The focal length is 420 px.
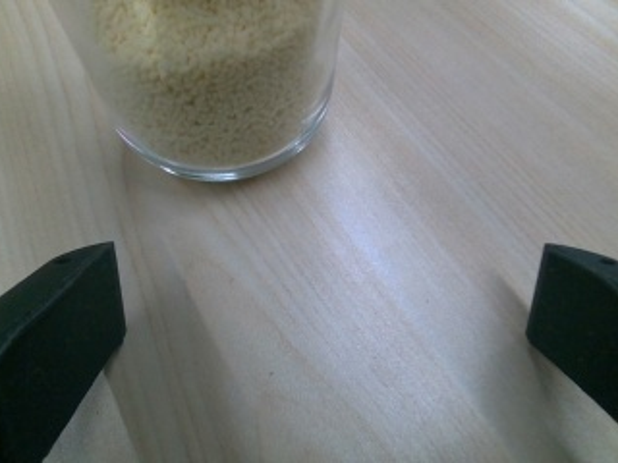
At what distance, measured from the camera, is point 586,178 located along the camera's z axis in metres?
0.161

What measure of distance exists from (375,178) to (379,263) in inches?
1.34

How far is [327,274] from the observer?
138mm

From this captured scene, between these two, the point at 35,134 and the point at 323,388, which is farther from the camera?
the point at 35,134

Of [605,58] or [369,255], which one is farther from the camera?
[605,58]

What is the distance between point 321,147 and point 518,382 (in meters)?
0.102

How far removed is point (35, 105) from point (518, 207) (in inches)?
7.54

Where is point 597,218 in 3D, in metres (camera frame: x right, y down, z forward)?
(0.102, -0.004, 0.153)

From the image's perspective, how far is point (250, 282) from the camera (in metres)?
0.136

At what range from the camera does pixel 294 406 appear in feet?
0.391

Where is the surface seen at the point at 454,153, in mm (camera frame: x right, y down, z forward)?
(56, -30, 164)

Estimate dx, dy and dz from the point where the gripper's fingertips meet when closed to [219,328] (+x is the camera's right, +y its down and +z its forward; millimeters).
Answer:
(-31, 23, 15)

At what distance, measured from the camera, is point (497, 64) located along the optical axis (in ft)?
0.614

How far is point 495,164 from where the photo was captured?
0.162m

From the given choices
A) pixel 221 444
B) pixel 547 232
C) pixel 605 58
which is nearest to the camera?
pixel 221 444

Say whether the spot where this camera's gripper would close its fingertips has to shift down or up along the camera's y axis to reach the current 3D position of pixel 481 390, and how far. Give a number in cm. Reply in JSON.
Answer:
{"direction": "down", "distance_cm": 4.0}

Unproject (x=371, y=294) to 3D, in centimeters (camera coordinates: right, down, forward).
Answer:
(2.0, 2.0, 13.6)

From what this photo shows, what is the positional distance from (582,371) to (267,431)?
0.254ft

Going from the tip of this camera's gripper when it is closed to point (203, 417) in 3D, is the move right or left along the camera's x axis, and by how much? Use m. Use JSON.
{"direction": "left", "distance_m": 0.032}

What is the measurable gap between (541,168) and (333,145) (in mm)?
79

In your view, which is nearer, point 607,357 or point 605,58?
point 607,357

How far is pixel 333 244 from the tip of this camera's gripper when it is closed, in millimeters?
31

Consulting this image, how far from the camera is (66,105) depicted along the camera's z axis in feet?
0.543

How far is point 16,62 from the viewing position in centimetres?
17.6

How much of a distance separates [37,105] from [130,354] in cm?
11.3

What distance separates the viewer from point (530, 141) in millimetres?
168

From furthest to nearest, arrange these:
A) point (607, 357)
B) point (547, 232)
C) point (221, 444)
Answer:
point (547, 232) > point (221, 444) > point (607, 357)
